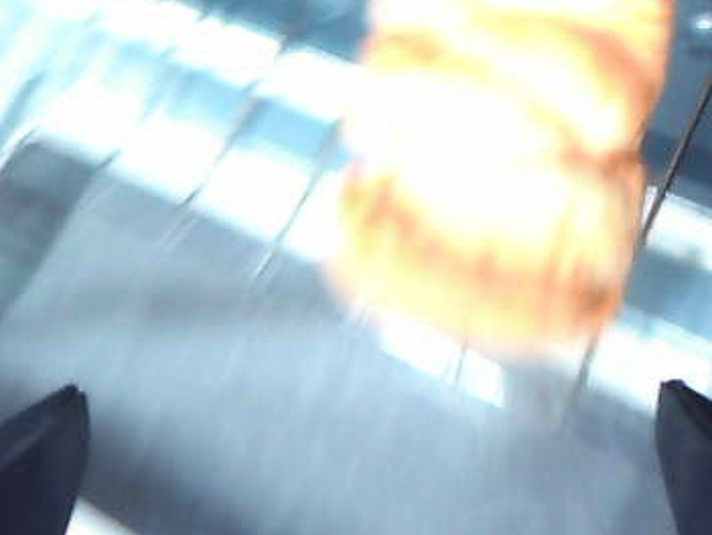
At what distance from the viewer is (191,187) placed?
0.953 ft

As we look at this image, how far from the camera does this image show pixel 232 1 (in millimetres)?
297

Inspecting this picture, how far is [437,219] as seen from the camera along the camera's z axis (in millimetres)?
201

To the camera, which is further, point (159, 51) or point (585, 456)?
point (159, 51)

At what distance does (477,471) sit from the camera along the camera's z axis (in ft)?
0.835

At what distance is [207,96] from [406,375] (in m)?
0.111

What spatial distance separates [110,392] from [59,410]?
17.1cm

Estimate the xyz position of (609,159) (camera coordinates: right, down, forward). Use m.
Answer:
(0.053, -0.023, 0.189)

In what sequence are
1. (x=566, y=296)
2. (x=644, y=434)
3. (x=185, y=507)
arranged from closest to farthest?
(x=566, y=296) < (x=644, y=434) < (x=185, y=507)

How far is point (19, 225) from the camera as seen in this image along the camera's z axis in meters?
0.300

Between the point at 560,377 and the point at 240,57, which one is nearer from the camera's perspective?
the point at 560,377

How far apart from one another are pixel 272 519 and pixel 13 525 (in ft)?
0.540

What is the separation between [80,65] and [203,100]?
4.8cm

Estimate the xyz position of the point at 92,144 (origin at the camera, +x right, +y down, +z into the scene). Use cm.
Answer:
(-8.7, -4.1, 30.1)

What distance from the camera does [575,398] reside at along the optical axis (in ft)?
0.830

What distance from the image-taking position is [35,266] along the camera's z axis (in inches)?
11.64

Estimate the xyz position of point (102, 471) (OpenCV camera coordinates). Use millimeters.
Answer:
(-74, 59, 276)

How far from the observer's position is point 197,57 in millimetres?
297

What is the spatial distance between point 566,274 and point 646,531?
3.55 inches

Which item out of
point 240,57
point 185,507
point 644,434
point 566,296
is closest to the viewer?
point 566,296

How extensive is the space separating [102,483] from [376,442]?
0.082m

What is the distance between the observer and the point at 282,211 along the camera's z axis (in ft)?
0.928

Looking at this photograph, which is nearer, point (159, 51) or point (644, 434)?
point (644, 434)
